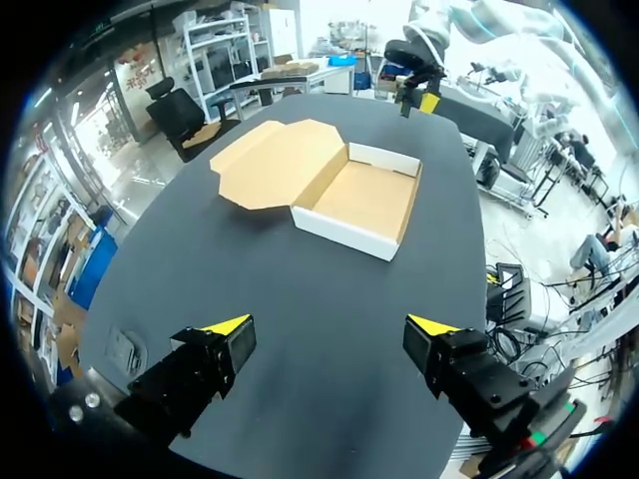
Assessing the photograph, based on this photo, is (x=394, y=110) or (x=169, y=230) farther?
(x=394, y=110)

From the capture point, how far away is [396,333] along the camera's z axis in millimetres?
216

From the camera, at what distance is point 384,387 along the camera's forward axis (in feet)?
0.600

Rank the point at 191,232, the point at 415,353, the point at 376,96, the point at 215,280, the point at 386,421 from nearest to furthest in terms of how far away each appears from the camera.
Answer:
the point at 415,353 < the point at 386,421 < the point at 215,280 < the point at 191,232 < the point at 376,96

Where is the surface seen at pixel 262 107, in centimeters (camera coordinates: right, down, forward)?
(-107.8, -226.5, 274.5)

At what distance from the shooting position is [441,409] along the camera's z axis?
0.157 metres

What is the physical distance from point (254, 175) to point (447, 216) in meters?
0.321

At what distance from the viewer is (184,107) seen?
1.130 metres

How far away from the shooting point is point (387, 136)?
1.520 feet

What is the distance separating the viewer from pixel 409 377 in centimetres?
18.6

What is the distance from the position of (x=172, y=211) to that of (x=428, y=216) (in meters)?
0.497

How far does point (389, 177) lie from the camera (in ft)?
1.197

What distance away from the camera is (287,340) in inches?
8.59

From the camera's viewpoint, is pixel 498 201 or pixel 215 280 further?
pixel 498 201

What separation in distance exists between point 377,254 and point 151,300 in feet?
1.183

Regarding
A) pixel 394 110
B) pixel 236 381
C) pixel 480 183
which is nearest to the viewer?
pixel 236 381

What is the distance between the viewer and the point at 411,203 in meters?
0.294

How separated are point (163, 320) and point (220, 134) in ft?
4.881

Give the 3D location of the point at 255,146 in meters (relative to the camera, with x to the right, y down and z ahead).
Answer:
(-0.135, -0.185, 0.339)

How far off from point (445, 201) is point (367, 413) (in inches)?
13.76

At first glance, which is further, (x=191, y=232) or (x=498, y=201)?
(x=498, y=201)

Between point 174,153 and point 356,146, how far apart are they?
3049 mm

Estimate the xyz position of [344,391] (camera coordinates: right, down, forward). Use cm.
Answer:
(1.7, 15.4, 18.4)
